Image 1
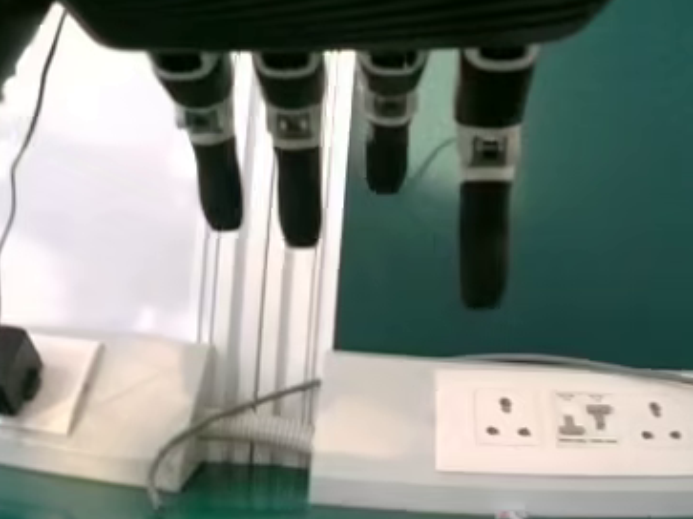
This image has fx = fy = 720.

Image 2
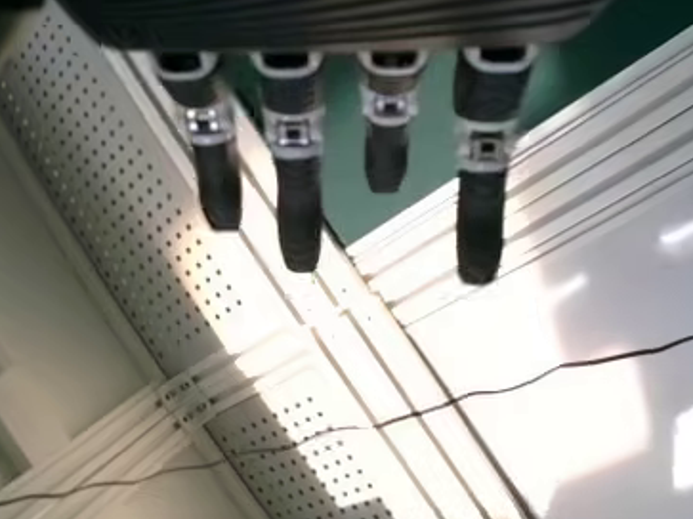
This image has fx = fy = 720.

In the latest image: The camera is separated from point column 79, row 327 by 95 cm.
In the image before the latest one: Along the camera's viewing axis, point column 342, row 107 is 60 cm out.
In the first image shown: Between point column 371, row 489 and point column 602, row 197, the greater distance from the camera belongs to point column 602, row 197.
